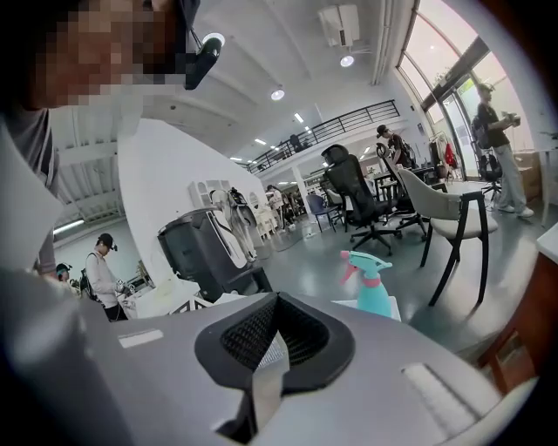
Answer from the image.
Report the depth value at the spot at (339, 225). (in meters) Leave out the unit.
2.65
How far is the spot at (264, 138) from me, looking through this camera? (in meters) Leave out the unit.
7.16
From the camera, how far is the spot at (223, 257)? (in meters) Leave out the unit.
1.35
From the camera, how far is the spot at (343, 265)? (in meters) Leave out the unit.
1.29
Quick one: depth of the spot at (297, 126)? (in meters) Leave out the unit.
6.90
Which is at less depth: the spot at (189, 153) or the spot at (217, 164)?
spot at (189, 153)
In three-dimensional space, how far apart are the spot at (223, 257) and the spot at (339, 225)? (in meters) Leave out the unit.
2.30
